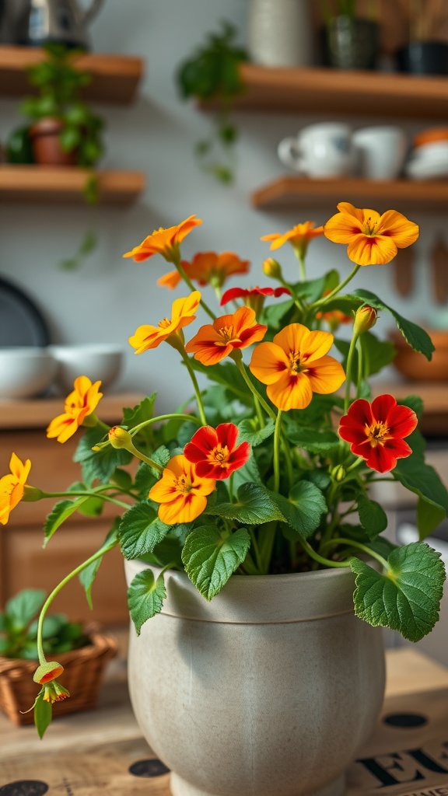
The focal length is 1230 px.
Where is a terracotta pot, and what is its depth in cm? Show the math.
Position in the image: (50, 144)
Opposite edges: (38, 121), (61, 165)
Size in pixels = √((61 − 38)² + (165 − 121)²) = 50 px
Physical size ≈ 7.7 cm
Distance from the camera = focal length × physical size ÷ size in pixels = 1230 × 7.7 ÷ 50 = 189.4 cm
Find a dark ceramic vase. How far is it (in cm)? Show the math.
Position in the image: (351, 43)
Opposite edges: (323, 40), (379, 45)
Size in pixels = √((379 − 323)² + (45 − 40)²) = 56 px
Physical size ≈ 9.6 cm
Distance from the camera = focal length × physical size ÷ size in pixels = 1230 × 9.6 ÷ 56 = 210.9 cm
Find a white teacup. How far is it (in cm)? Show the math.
Position in the image: (320, 150)
Opposite edges: (278, 153), (353, 148)
Size in pixels = √((353 − 278)² + (153 − 148)²) = 75 px
Physical size ≈ 12.6 cm
Distance from the camera = focal length × physical size ÷ size in pixels = 1230 × 12.6 ÷ 75 = 206.6 cm
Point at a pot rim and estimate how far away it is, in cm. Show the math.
Position in the image: (257, 596)
Opposite edges: (127, 584), (352, 598)
Size in pixels = √((352 − 127)² + (598 − 584)²) = 225 px
Physical size ≈ 18.2 cm
Distance from the camera = focal length × physical size ÷ size in pixels = 1230 × 18.2 ÷ 225 = 99.5 cm
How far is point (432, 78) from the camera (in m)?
2.124
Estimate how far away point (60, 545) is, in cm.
180.7
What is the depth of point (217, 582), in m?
0.979
